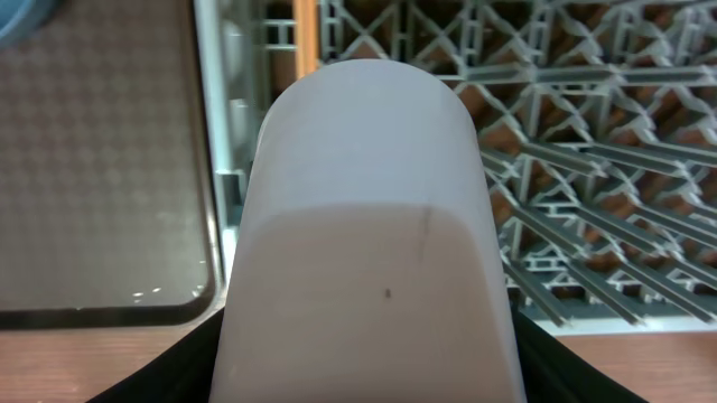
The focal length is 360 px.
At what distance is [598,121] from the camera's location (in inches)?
10.95

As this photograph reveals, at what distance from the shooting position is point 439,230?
0.218 feet

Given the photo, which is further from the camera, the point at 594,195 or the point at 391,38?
the point at 594,195

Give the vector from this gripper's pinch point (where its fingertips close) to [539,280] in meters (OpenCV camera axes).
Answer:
(0.163, 0.036, 0.224)

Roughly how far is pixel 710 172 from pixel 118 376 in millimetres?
549

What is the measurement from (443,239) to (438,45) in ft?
0.741

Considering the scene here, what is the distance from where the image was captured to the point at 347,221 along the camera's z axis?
2.57 inches

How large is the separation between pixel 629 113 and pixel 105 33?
391 millimetres

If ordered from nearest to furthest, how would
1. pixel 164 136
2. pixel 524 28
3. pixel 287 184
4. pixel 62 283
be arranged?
pixel 287 184, pixel 524 28, pixel 164 136, pixel 62 283

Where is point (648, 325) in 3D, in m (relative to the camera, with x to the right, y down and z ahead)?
(0.258, 0.111, 0.317)

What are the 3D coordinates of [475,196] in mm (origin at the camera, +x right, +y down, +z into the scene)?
(25, -1, 77)

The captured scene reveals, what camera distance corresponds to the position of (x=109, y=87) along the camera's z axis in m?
0.266

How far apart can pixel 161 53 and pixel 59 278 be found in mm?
212

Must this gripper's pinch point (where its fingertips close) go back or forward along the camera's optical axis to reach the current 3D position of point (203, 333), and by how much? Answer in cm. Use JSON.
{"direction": "back", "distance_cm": 2.0}

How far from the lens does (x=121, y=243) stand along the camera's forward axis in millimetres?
302

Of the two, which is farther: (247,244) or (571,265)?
(571,265)

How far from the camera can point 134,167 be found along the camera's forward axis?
0.930ft

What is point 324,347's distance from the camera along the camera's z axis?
5.8cm

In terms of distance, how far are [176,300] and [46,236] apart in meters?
0.115

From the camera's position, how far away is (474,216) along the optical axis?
7.3 centimetres

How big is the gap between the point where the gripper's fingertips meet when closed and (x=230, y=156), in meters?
0.130

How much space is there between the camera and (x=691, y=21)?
0.258 metres

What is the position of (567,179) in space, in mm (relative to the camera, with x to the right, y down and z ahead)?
(168, -16, 286)

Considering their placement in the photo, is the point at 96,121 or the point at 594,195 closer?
the point at 96,121

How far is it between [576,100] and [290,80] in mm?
215

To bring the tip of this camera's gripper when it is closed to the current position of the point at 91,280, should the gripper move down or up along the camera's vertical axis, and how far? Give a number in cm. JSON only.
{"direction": "down", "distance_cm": 3.5}

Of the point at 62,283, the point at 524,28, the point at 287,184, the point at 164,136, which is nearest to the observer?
the point at 287,184
